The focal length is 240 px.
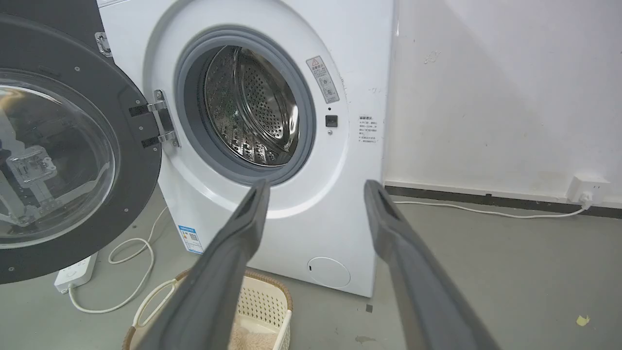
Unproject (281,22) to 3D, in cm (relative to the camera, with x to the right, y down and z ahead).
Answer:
(-4.5, -24.5, 38.8)

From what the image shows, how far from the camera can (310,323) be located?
0.588 meters

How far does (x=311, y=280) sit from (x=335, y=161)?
367 mm

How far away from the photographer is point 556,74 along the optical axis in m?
0.679

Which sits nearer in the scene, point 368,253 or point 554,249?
point 368,253

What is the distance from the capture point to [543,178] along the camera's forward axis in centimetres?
82.1

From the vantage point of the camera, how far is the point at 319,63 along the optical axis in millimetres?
398

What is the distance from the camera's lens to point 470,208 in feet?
3.016

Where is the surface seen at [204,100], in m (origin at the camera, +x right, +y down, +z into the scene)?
(-0.261, -0.179, 0.596)

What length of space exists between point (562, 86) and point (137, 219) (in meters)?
1.635

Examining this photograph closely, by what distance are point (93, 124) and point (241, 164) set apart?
0.310 m

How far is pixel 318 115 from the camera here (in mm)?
442

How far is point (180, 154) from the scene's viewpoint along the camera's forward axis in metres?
0.615

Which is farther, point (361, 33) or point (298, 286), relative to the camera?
point (298, 286)

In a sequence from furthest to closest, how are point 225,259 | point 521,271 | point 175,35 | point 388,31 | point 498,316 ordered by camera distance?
point 521,271 → point 498,316 → point 175,35 → point 388,31 → point 225,259

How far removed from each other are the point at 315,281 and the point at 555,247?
0.764m

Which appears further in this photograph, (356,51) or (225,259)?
(356,51)

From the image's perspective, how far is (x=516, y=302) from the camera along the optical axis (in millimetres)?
583

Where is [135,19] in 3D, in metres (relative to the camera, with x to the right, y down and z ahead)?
(-0.348, -0.306, 0.464)

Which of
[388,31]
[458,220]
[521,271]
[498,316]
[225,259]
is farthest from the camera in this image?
[458,220]

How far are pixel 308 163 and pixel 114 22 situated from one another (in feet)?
1.658

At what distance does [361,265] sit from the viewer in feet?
1.831

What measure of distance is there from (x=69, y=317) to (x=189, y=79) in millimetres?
748
